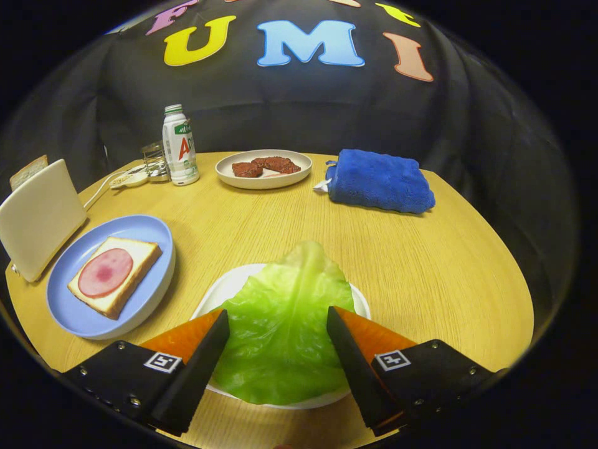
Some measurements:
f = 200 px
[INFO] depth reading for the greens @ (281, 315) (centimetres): 13.9
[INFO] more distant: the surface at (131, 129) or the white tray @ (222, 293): surface at (131, 129)
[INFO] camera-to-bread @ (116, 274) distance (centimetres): 14.6
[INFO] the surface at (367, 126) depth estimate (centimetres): 58.5
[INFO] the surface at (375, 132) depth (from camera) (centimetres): 59.3
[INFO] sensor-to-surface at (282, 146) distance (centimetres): 66.2
